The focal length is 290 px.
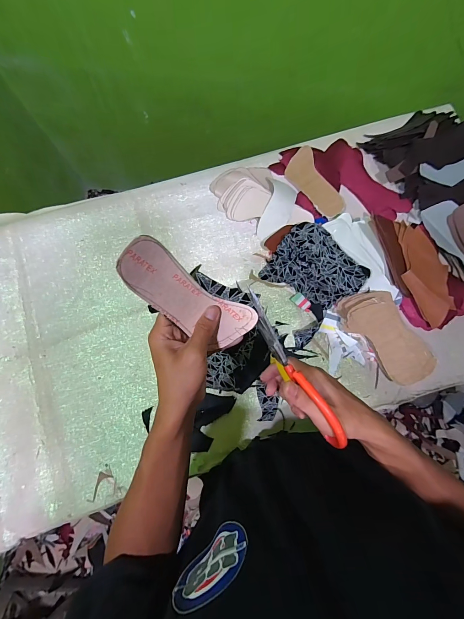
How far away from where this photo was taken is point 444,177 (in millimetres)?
588

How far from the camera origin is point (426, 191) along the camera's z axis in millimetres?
596

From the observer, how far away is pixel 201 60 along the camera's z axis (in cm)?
84.9

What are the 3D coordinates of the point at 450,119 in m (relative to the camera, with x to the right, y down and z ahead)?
(0.466, -0.404, 0.624)

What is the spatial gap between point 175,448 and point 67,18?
41.61 inches

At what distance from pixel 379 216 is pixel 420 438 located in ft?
3.38

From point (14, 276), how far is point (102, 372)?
27.3 centimetres

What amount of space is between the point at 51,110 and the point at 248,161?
758mm

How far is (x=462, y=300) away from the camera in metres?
0.58

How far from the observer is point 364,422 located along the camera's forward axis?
0.32 metres

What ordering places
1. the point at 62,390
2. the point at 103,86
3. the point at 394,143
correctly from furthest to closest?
the point at 103,86 > the point at 394,143 > the point at 62,390

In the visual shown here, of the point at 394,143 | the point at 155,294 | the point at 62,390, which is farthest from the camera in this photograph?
the point at 394,143

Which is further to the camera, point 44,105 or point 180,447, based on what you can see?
point 44,105

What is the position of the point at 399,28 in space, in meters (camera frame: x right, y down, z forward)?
(0.395, -0.663, 0.693)

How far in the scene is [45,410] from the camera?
1.829 ft

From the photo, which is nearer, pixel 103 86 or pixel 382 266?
pixel 382 266

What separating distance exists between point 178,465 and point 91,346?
35.4cm

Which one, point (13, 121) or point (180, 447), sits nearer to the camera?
point (180, 447)

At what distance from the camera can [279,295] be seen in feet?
1.99

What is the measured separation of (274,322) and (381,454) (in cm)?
31.0

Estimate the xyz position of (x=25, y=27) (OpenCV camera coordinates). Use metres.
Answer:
(-0.530, -0.725, 0.755)

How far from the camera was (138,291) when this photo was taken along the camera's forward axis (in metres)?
0.28

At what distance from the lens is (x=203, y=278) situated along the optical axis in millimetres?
324
